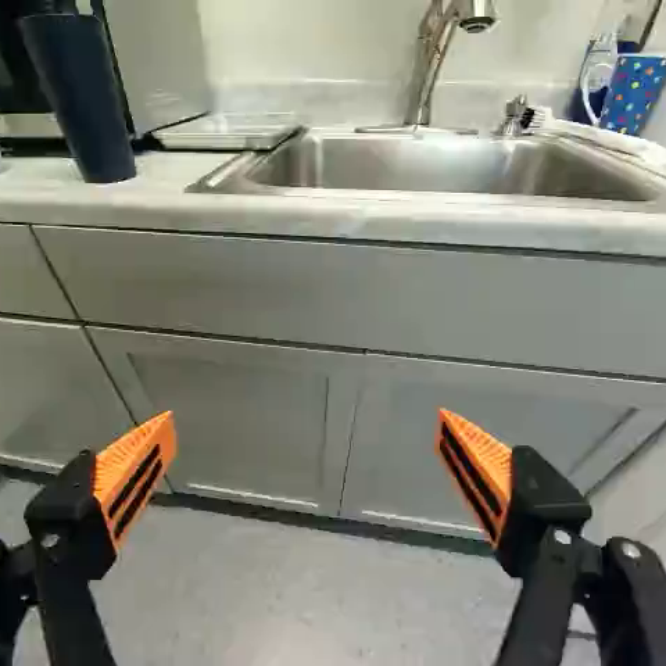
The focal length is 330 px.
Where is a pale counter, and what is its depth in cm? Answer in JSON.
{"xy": [172, 183], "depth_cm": 42.0}
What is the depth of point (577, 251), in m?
0.341
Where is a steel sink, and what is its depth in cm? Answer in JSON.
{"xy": [429, 164], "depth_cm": 70.6}
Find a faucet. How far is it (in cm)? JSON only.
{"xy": [429, 63], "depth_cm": 60.4}
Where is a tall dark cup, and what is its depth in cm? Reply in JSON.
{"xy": [79, 97], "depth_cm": 36.7}
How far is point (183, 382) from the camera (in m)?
0.590
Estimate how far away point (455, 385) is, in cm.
48.6
